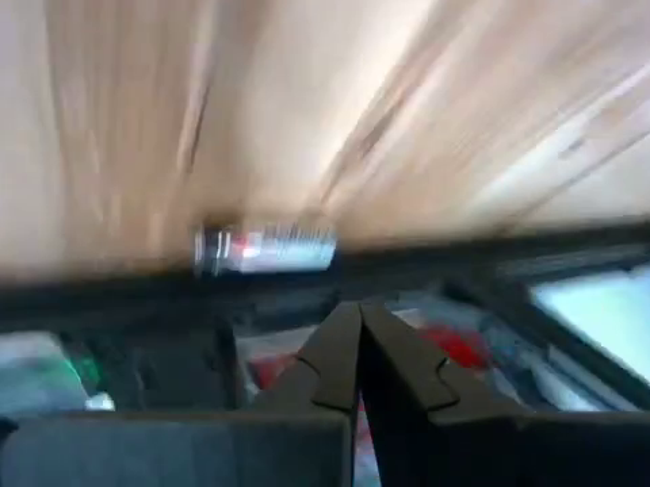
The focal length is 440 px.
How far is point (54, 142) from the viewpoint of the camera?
0.098 meters

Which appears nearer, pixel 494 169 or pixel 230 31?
pixel 230 31

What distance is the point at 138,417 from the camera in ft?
0.111

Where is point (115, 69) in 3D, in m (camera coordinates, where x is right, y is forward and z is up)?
(-0.042, 0.086, 0.035)

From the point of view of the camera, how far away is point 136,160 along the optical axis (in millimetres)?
110

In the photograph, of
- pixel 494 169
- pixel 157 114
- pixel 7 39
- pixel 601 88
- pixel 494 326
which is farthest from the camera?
pixel 494 326

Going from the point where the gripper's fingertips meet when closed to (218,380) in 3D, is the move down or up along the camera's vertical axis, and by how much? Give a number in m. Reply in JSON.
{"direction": "down", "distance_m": 0.026}

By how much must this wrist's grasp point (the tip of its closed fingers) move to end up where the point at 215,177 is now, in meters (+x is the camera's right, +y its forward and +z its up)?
(-0.041, 0.016, 0.039)

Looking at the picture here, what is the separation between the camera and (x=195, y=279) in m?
0.170

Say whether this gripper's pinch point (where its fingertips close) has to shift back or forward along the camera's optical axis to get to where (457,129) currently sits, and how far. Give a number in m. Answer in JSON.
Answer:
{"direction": "forward", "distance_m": 0.029}

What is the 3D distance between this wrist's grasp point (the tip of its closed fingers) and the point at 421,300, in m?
0.115

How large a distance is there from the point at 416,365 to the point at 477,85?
86 mm

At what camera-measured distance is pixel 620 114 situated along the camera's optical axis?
15.9 centimetres

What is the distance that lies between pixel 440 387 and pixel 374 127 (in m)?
0.083

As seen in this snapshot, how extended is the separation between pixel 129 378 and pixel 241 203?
7.1cm

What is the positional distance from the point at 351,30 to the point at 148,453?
0.291 ft

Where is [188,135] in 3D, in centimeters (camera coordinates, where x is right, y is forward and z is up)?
(-3.4, 10.8, 2.7)

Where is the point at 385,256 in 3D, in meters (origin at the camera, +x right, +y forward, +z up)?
(0.029, 0.213, -0.006)

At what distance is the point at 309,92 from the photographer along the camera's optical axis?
0.350 ft

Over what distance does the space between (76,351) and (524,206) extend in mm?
202

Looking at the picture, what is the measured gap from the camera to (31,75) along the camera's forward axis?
3.24 inches

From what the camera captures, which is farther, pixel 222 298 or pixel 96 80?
pixel 222 298

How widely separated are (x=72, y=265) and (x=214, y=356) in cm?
5.6

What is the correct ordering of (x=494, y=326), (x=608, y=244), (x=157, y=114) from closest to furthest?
(x=157, y=114) → (x=494, y=326) → (x=608, y=244)

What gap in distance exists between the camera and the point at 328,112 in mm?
115

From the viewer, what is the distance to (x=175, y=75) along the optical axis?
0.091 meters

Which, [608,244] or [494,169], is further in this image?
[608,244]
